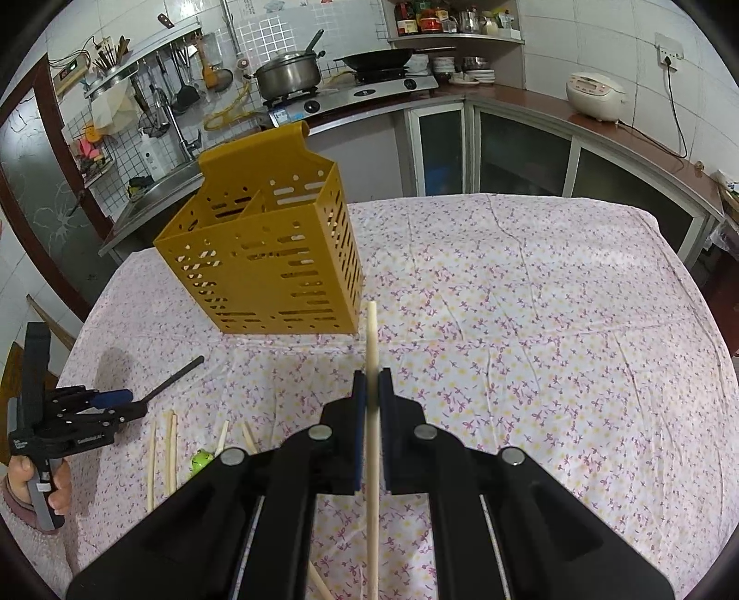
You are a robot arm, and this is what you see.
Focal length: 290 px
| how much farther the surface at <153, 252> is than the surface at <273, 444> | 24.8 cm |
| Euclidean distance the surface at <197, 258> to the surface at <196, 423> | 15.0 cm |
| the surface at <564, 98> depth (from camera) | 91.4 cm |
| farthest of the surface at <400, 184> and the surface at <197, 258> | the surface at <400, 184> |
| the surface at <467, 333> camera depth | 23.0 cm |
